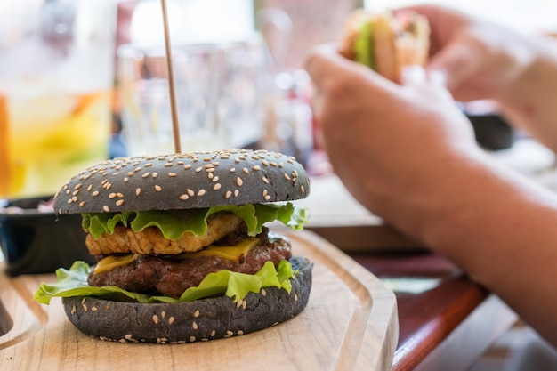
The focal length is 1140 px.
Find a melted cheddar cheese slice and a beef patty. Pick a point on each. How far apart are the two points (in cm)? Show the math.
Melted cheddar cheese slice: pixel (207, 251), depth ≈ 52.1 cm
Beef patty: pixel (188, 268), depth ≈ 51.2 cm
Gap across the image ≈ 1.1 cm
Depth gap = 52.1 − 51.2 = 0.9 cm
Straight-line distance = √(gap across the image² + depth gap²) = √(1.1² + 0.9²) = 1.4 cm
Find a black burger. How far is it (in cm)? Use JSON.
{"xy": [184, 245], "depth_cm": 51.3}
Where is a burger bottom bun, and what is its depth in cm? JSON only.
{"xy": [190, 314], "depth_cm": 49.7}
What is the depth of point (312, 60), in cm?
74.1
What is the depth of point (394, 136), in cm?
66.7
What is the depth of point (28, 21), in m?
0.72
